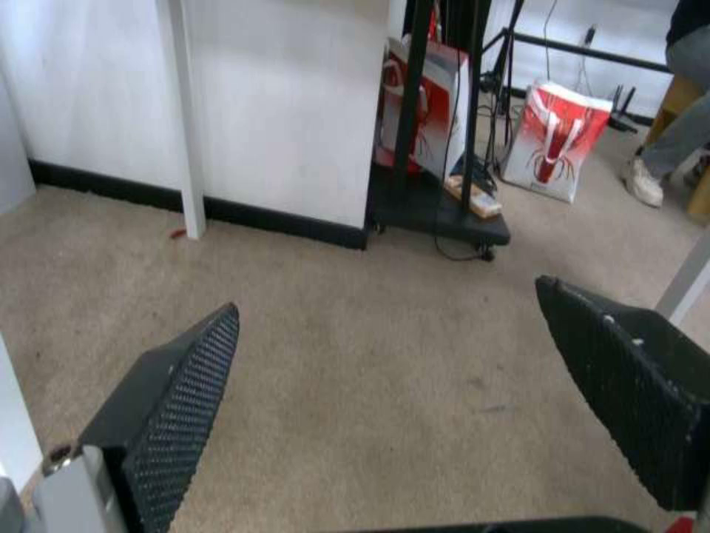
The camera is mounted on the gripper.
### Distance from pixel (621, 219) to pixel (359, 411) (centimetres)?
136.8 centimetres.

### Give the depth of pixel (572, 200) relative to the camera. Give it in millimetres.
1456 millimetres.

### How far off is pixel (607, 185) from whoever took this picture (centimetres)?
168.6 centimetres.

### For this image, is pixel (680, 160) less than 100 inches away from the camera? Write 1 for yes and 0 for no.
1

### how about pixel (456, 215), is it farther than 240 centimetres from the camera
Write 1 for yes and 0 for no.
0

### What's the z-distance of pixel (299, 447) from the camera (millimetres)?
574 millimetres.

